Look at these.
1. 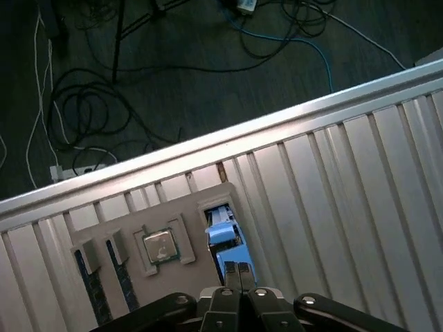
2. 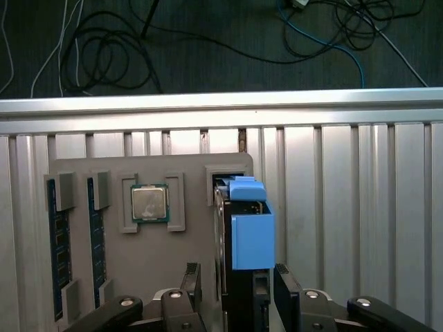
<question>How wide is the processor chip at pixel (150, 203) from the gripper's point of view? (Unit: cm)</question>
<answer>3.6 centimetres</answer>
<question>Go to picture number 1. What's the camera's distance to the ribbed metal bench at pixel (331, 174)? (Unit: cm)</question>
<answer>34.3 centimetres</answer>
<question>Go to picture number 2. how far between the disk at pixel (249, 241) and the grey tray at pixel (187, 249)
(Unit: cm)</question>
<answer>16.7 centimetres</answer>
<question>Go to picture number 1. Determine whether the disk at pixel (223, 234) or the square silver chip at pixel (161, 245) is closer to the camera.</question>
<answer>the disk</answer>
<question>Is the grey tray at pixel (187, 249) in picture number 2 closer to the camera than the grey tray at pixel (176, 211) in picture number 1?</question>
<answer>yes</answer>
